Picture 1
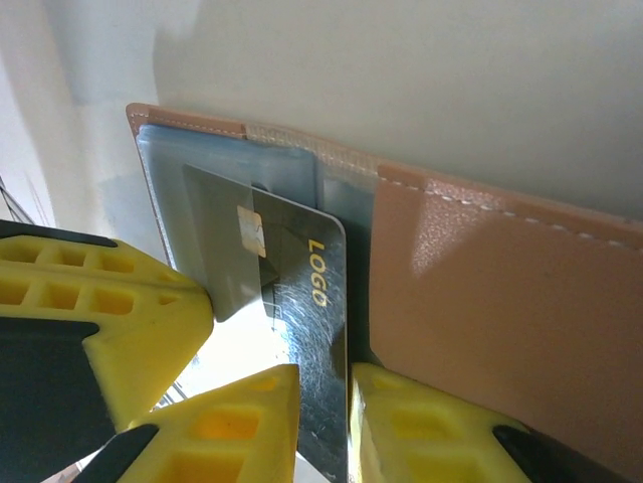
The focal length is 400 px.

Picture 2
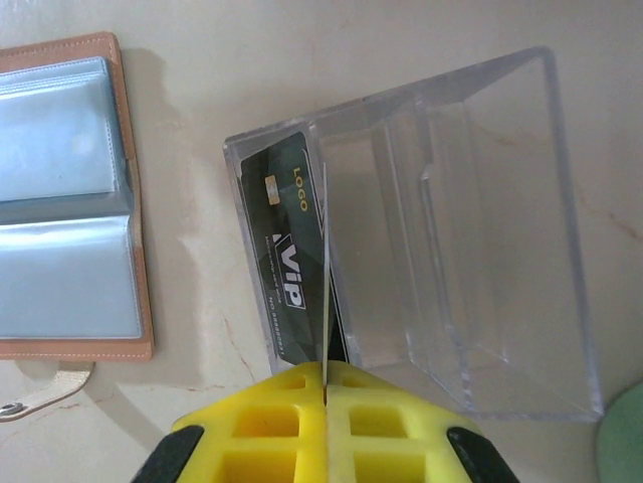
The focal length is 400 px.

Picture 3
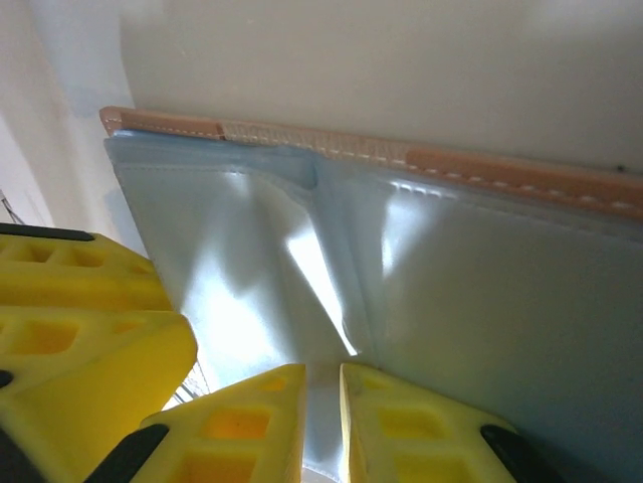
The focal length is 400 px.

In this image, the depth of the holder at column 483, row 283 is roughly 0.057 meters.
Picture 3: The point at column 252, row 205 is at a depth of 0.077 meters.
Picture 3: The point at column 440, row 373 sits 0.070 meters from the camera.
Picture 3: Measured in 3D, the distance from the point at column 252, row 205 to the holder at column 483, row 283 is 0.044 meters.
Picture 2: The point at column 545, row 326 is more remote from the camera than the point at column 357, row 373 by 0.083 meters.
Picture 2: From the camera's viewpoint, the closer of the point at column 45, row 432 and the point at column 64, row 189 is the point at column 64, row 189.
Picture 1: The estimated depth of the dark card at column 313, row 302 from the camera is 0.086 meters.
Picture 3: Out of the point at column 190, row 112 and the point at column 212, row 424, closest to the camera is the point at column 212, row 424.
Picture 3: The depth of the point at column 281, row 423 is 0.064 meters.
